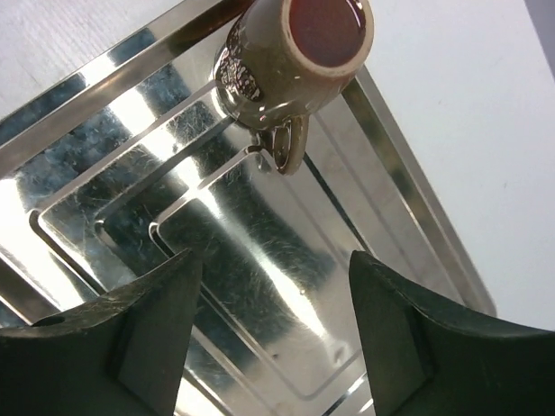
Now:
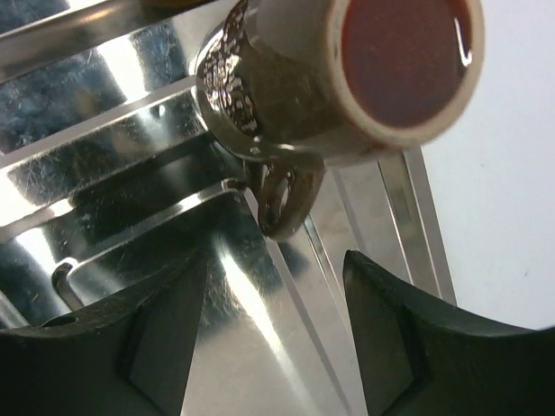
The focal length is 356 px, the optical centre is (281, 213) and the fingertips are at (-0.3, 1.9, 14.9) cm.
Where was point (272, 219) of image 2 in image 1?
[284, 160]
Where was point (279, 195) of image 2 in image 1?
[286, 144]
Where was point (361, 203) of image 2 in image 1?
[349, 148]
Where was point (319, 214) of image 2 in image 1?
[319, 160]
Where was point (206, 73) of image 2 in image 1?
[222, 73]
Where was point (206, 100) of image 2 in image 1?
[225, 93]
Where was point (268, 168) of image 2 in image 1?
[275, 131]
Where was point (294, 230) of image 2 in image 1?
[298, 162]
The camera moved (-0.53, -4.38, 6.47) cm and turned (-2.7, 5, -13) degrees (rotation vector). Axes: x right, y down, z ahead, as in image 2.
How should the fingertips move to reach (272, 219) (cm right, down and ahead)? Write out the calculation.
In image 1: (284, 160)
Lens distortion: small
Without the rotation = (284, 160) rotated by (2.7, -5, 13) degrees = (267, 141)
Shift in y = 141 - 219 = -78 px
Pixels from centre = 141 - 213 = -72 px
Depth = (focal length · move down - pixels from centre · move ahead) / shift = (356 · (-4.38) - (-72) · 6.47) / (-78) = (-1559.28 - (-465.84)) / (-78) = -1093.44 / (-78) = 14.0 cm
Right of the camera = (x - centre x) · depth / focal length = (272 - 281) · 14.0 / 356 = -0.4 cm
Down from the camera = (y - centre y) · depth / focal length = (219 - 213) · 14.0 / 356 = 0.2 cm
From the fingertips = (right, down, depth) - fingertips = (-0.4, 0.2, 14.0) - (-0.3, 1.9, 14.9) = (-0.1, -1.7, -0.9) cm
If I closed now, would that point be between the fingertips? maybe
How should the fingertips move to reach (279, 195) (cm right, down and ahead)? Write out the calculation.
In image 1: (286, 144)
Lens distortion: small
Without the rotation = (286, 144) rotated by (2.7, -5, 13) degrees = (273, 126)
Shift in y = 126 - 195 = -69 px
Pixels from centre = 126 - 213 = -87 px
Depth = (focal length · move down - pixels from centre · move ahead) / shift = (356 · (-4.38) - (-87) · 6.47) / (-69) = (-1559.28 - (-562.89)) / (-69) = -996.39 / (-69) = 14.4 cm
Right of the camera = (x - centre x) · depth / focal length = (279 - 281) · 14.4 / 356 = -0.1 cm
Down from the camera = (y - centre y) · depth / focal length = (195 - 213) · 14.4 / 356 = -0.7 cm
From the fingertips = (right, down, depth) - fingertips = (-0.1, -0.7, 14.4) - (-0.3, 1.9, 14.9) = (0.2, -2.6, -0.5) cm
If I closed now, would that point be between the fingertips? no
